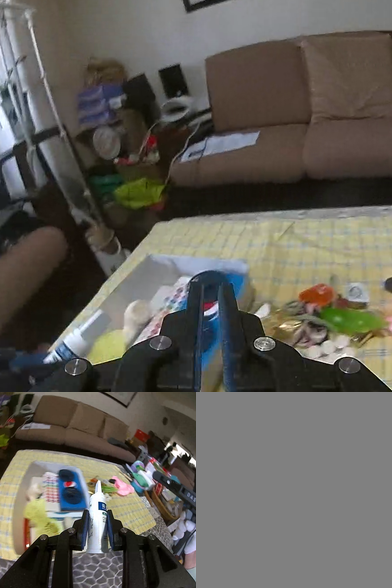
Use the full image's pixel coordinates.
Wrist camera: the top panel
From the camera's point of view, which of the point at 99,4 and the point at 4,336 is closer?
the point at 4,336

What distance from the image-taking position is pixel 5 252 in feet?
2.740

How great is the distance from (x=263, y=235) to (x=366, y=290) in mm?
265

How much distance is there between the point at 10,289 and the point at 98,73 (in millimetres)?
1632

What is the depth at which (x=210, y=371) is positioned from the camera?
262mm

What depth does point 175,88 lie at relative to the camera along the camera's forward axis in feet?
5.856

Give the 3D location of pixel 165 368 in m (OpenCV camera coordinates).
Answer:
(-0.010, 0.050, 0.069)

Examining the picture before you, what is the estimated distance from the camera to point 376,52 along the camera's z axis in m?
1.089

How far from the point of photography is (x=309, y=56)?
1260 millimetres

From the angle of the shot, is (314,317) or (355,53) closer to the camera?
(314,317)

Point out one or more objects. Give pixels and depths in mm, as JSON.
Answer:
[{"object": "brown three-seat sofa", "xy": [349, 118], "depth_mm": 1207}]

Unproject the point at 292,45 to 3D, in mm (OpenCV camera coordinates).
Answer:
(544, -889, 1349)

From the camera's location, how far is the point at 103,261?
1.231 metres

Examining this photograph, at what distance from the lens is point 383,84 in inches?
43.25

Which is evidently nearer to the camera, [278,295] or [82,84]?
[278,295]

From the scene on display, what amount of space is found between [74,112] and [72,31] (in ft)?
2.613

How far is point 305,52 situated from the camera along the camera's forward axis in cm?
126.6

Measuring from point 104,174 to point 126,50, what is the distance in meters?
0.956
